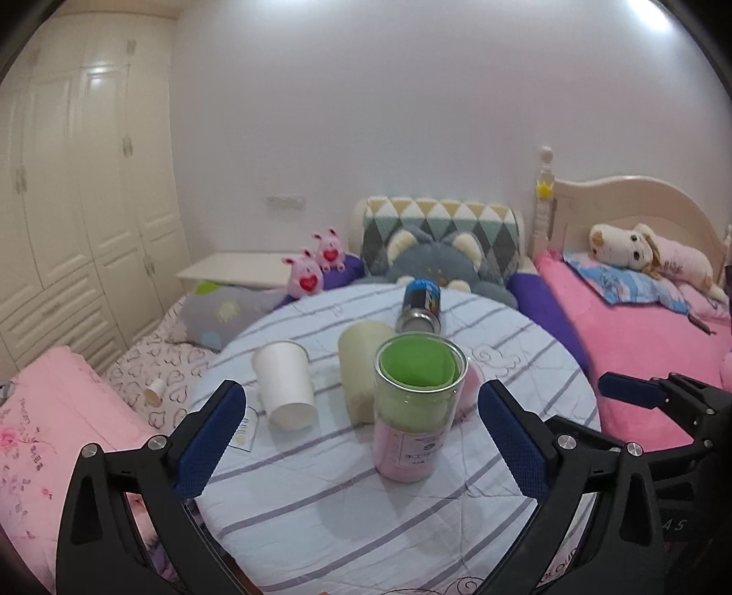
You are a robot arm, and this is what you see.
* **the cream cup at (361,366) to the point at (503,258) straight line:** 972mm.
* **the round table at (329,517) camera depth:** 196mm.
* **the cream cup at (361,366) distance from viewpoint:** 302mm.
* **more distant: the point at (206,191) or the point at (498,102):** The point at (206,191).
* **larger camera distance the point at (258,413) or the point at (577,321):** The point at (577,321).
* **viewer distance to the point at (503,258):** 1040mm.
